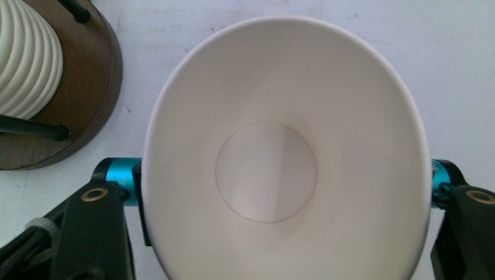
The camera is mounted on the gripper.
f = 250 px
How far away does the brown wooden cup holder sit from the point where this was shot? approx. 13.2 cm
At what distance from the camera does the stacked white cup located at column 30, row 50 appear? approx. 11.2 cm
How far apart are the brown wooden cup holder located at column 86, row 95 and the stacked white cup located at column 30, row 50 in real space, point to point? approx. 2.8 cm
